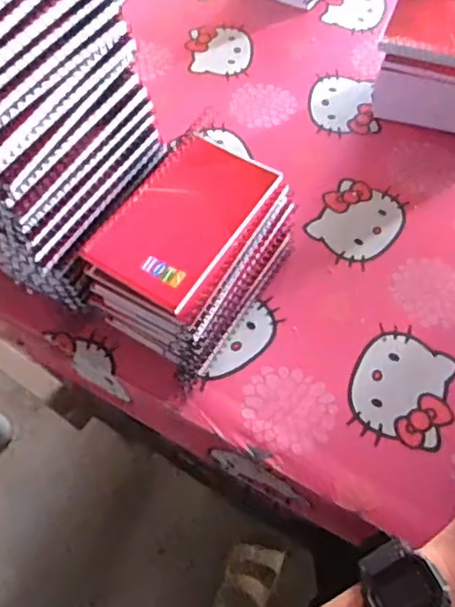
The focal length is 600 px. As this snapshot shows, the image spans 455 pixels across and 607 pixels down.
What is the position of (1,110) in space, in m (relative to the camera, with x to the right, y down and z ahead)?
(-0.121, -0.104, 0.321)

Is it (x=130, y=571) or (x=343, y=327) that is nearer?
(x=343, y=327)

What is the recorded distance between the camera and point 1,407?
134.4 centimetres

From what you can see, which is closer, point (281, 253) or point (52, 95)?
point (52, 95)

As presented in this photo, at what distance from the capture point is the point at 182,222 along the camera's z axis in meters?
0.414

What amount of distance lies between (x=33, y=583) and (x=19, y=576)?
0.031 meters

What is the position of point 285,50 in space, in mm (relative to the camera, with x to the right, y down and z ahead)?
(62, -273, 619)

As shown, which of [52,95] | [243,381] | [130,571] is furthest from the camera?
[130,571]

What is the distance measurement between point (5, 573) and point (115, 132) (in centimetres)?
106.9

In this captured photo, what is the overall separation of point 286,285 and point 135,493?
36.16 inches

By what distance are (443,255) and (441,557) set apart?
247mm

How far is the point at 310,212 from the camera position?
518mm

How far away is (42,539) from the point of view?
1.248 metres

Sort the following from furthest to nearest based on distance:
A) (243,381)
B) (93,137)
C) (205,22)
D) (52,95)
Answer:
1. (205,22)
2. (243,381)
3. (93,137)
4. (52,95)

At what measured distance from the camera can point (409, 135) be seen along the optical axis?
555 mm

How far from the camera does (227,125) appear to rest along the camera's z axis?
575 millimetres

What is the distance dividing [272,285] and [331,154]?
155 millimetres

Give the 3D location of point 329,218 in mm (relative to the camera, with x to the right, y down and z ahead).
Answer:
(89, -74, 511)

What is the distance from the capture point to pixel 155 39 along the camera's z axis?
25.44 inches

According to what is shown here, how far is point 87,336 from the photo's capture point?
1.565 feet

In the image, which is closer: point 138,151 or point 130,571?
point 138,151

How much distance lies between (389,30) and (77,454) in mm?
1081

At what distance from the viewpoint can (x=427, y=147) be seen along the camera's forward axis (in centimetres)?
54.5
